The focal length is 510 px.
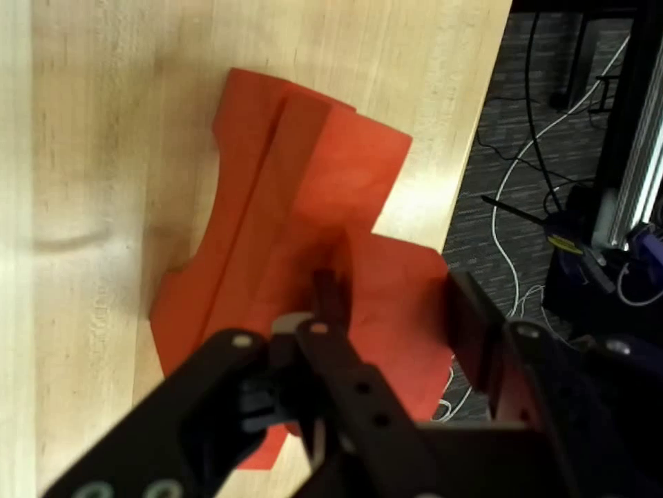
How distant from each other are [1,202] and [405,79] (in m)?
0.225

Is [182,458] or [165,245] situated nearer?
[182,458]

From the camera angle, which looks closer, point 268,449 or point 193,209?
point 268,449

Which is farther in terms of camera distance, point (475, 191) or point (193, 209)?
point (475, 191)

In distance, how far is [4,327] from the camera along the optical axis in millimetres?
252

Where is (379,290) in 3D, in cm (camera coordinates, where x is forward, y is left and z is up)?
(15.8, -1.5, -1.3)

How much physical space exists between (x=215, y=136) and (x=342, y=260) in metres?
0.124

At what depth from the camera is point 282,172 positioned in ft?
0.596

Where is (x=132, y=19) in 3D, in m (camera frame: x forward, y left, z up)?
(0.228, 0.092, 0.106)

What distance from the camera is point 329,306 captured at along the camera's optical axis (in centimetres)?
14.2

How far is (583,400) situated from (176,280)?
0.207m

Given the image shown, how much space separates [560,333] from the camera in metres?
2.284

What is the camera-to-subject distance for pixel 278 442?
209 millimetres

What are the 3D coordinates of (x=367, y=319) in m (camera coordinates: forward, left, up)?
(0.155, -0.011, -0.022)

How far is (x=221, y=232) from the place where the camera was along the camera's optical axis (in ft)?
0.720

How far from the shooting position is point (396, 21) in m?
0.285

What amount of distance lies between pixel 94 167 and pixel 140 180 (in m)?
0.023

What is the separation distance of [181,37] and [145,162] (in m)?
0.063

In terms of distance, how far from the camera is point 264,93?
210 millimetres

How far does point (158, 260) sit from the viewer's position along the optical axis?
276 millimetres

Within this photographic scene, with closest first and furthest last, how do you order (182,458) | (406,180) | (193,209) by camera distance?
1. (182,458)
2. (193,209)
3. (406,180)

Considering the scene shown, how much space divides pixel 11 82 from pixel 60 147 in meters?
0.033

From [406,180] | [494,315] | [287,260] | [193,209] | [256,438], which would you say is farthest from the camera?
[406,180]
